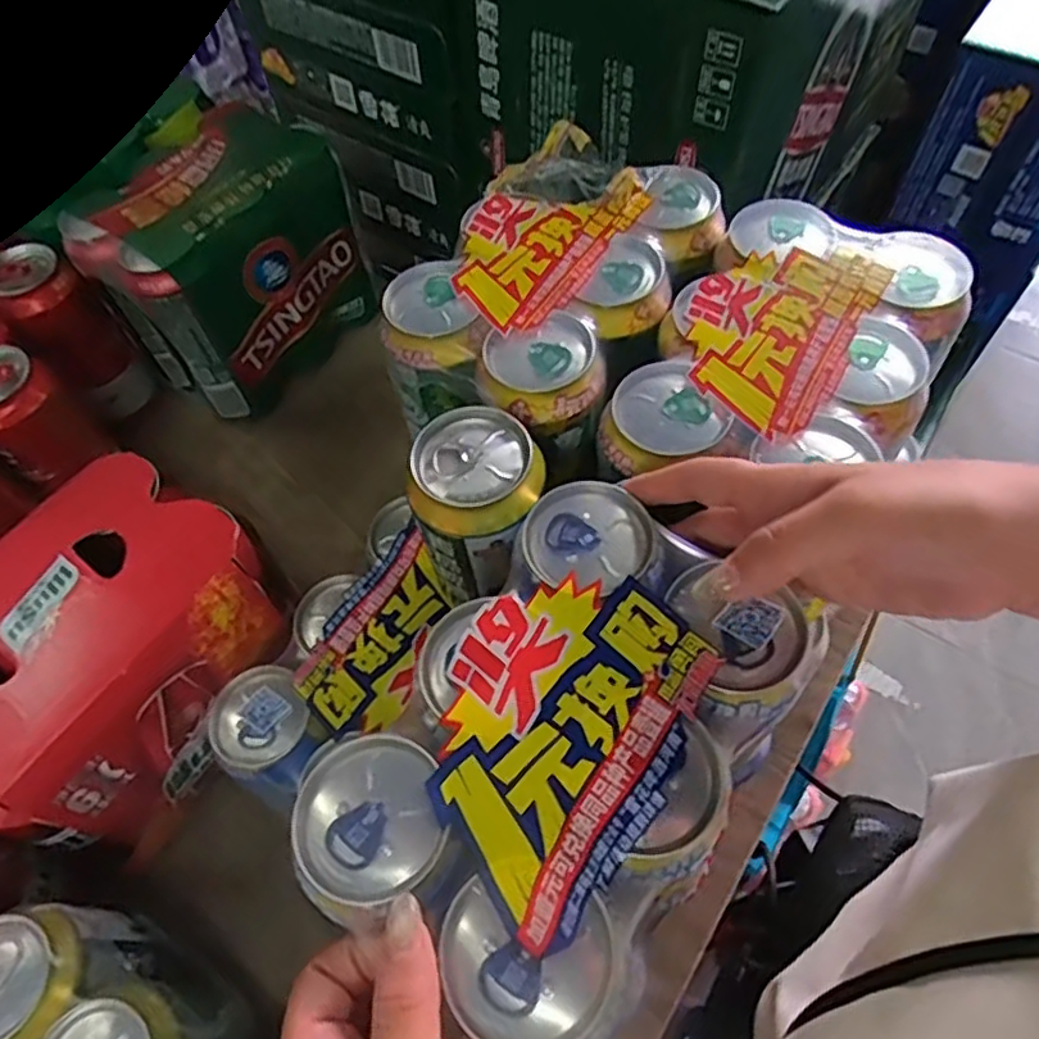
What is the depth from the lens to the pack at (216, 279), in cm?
60.7
